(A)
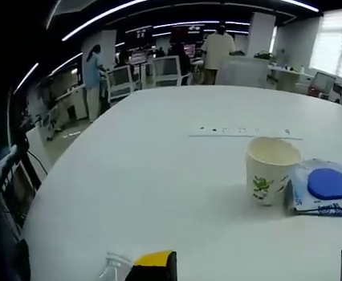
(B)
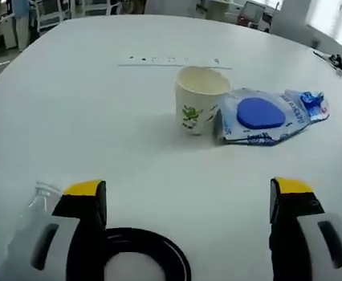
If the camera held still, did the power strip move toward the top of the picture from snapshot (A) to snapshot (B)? yes
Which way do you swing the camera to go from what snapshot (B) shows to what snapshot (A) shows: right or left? left
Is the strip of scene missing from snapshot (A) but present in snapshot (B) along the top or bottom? bottom
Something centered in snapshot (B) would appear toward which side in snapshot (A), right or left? right
